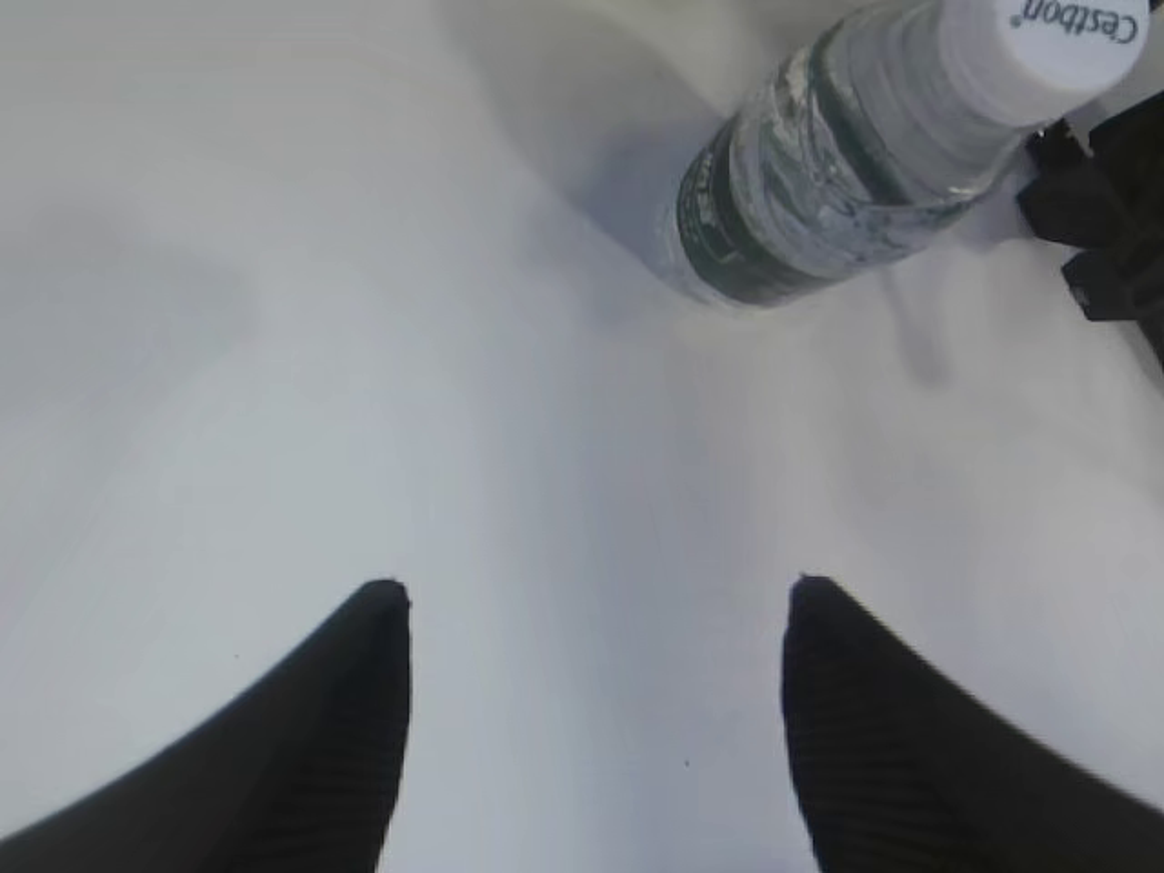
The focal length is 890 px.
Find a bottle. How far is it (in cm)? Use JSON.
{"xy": [892, 122], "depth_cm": 18.1}
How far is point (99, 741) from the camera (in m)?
0.28
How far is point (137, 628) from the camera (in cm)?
28.0
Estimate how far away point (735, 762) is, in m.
0.31
